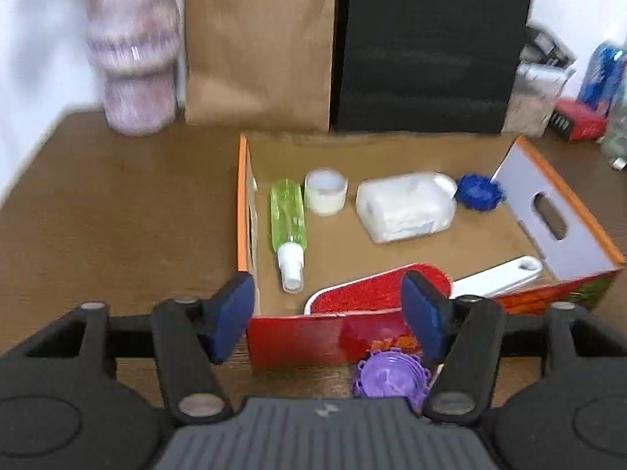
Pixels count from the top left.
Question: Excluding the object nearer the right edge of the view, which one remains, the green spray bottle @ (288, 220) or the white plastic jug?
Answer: The green spray bottle

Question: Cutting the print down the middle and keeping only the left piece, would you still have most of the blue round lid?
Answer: No

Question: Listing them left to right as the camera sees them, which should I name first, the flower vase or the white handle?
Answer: The flower vase

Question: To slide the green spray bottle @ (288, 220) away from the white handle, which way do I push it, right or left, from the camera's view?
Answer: Left

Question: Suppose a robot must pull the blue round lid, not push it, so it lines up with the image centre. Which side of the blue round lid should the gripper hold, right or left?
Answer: Left

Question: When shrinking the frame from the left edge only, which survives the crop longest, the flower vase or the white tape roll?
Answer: The white tape roll

